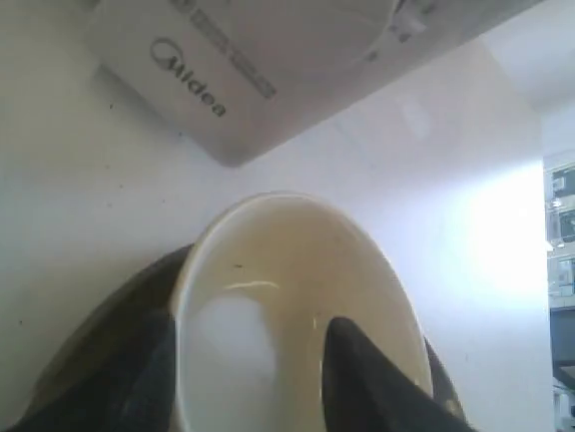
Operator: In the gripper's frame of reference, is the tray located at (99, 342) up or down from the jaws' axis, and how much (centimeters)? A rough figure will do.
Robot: Down by 3 centimeters.
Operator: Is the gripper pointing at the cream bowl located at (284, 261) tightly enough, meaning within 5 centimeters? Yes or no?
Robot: Yes.
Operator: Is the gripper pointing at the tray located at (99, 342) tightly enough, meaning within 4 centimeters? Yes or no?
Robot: No.
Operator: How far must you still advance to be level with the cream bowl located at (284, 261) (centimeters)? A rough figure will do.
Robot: 10 centimeters.
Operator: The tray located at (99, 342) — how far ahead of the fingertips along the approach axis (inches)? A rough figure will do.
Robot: 2 inches.
